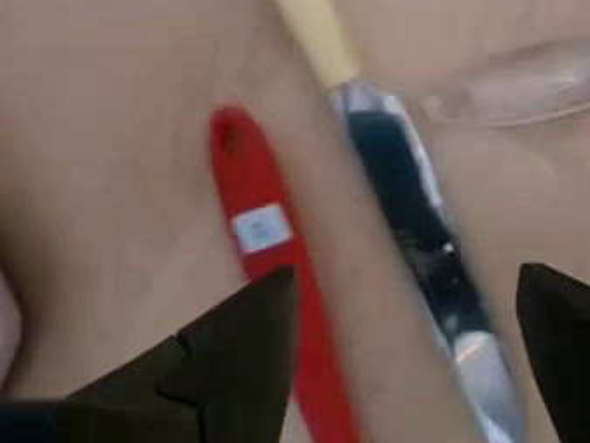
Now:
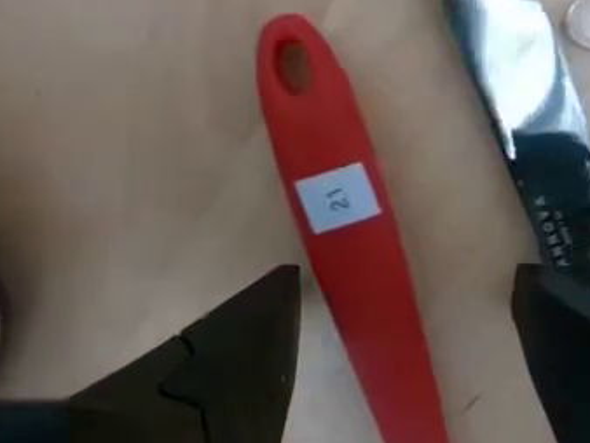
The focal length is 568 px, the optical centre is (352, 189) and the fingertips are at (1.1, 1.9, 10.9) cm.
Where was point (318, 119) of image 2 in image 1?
[248, 173]
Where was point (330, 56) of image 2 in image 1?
[257, 131]
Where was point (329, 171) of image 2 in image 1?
[255, 209]
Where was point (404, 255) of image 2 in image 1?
[310, 268]
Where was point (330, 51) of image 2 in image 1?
[258, 128]
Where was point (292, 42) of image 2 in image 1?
[230, 122]
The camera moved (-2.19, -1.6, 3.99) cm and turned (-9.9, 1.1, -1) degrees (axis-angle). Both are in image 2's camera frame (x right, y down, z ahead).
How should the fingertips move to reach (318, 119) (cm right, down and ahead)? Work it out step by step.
Same point in image 1: (248, 173)
Lens distortion: small
Without the rotation = (248, 173) rotated by (9.9, -1.1, 1) degrees = (236, 71)
Parallax in x = 236 - 318 = -82 px
Pixels from centre = 236 - 352 = -116 px
Depth = (focal length * move right - pixels from centre * move ahead) / parallax = (568 * (-2.19) - (-116) * 3.99) / (-82) = (-1243.92 - (-462.84)) / (-82) = -781.08 / (-82) = 9.5 cm
Right of the camera = (x - centre x) * depth / focal length = (318 - 352) * 9.5 / 568 = -0.6 cm
Down from the camera = (y - centre y) * depth / focal length = (119 - 189) * 9.5 / 568 = -1.2 cm
Offset = (right, down, depth) - fingertips = (-0.6, -1.2, 9.5) - (1.1, 1.9, 10.9) = (-1.7, -3.1, -1.4) cm
If I closed now, would that point be between the fingertips? no
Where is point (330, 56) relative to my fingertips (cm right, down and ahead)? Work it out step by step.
Same point in image 1: (257, 131)
Lens distortion: small
Without the rotation = (257, 131) rotated by (9.9, -1.1, 1) degrees = (244, 27)
Parallax in x = 244 - 330 = -86 px
Pixels from centre = 244 - 352 = -108 px
Depth = (focal length * move right - pixels from centre * move ahead) / parallax = (568 * (-2.19) - (-108) * 3.99) / (-86) = (-1243.92 - (-430.92)) / (-86) = -813 / (-86) = 9.5 cm
Right of the camera = (x - centre x) * depth / focal length = (330 - 352) * 9.5 / 568 = -0.4 cm
Down from the camera = (y - centre y) * depth / focal length = (56 - 189) * 9.5 / 568 = -2.2 cm
Offset = (right, down, depth) - fingertips = (-0.4, -2.2, 9.5) - (1.1, 1.9, 10.9) = (-1.5, -4.1, -1.4) cm
If I closed now, would that point be between the fingertips? no
